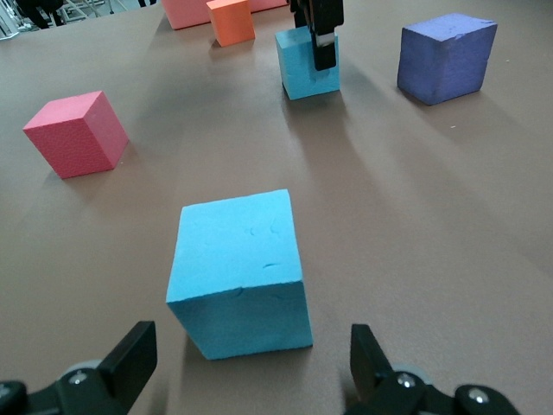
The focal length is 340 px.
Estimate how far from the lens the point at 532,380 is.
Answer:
5.9 inches
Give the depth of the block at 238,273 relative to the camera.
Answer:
5.8 inches
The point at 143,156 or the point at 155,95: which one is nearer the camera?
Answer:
the point at 143,156
